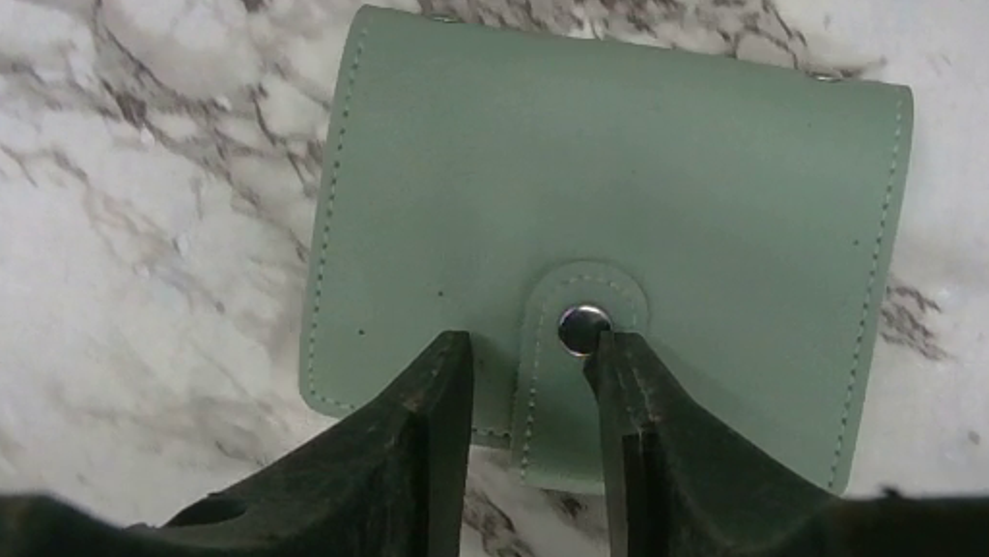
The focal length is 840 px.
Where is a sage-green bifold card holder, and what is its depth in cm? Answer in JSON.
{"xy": [651, 182], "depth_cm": 15.6}
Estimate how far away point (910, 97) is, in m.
0.156
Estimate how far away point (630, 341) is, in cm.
13.7
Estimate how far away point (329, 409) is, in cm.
16.2
